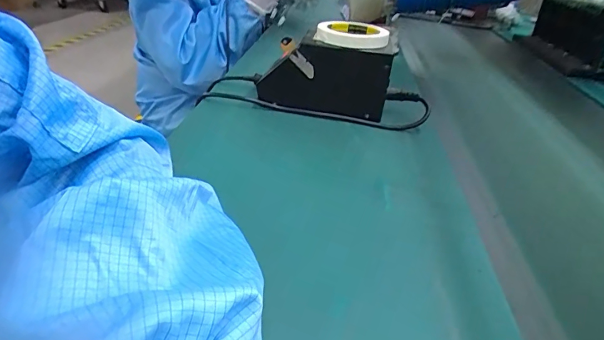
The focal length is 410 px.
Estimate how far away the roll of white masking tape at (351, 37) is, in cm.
60.7
